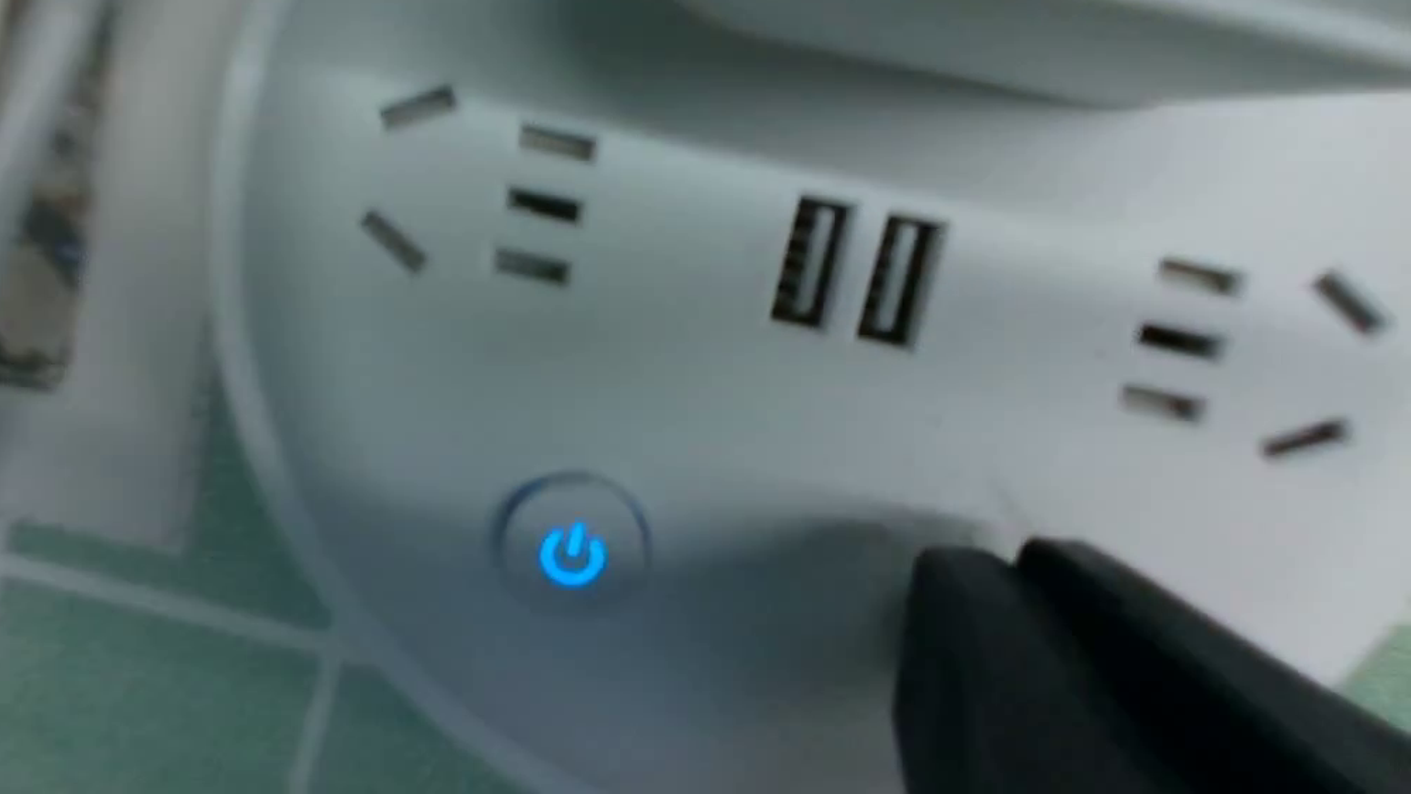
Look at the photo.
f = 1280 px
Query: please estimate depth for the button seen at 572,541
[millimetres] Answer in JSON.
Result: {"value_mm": 131}
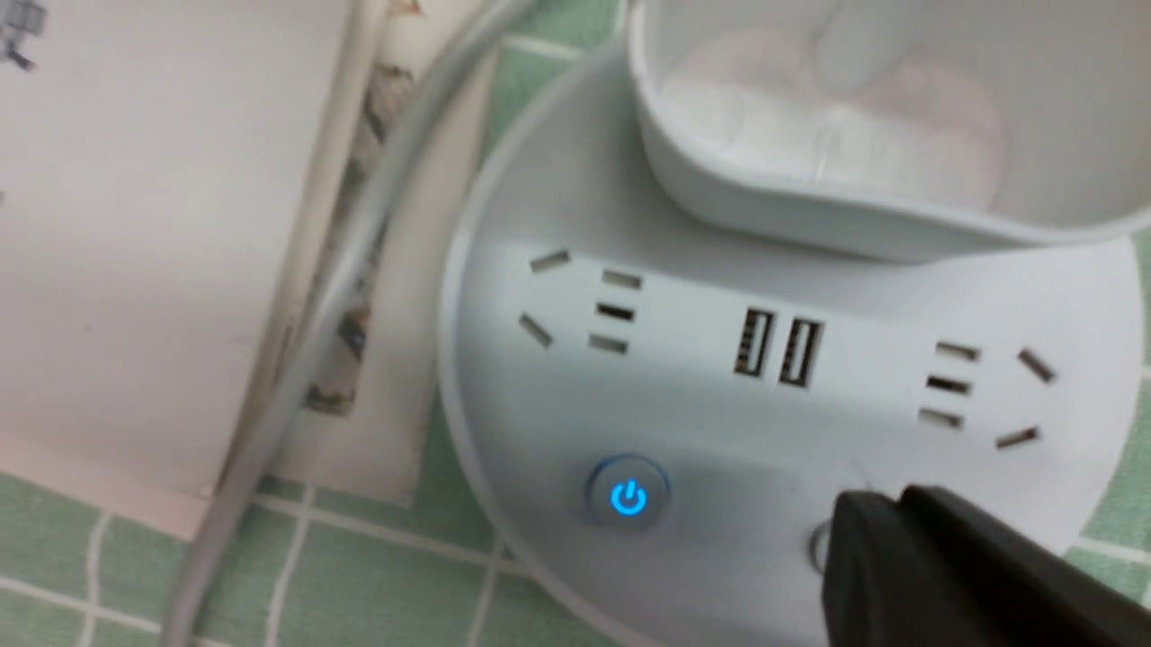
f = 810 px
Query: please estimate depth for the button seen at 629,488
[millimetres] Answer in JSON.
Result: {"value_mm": 156}
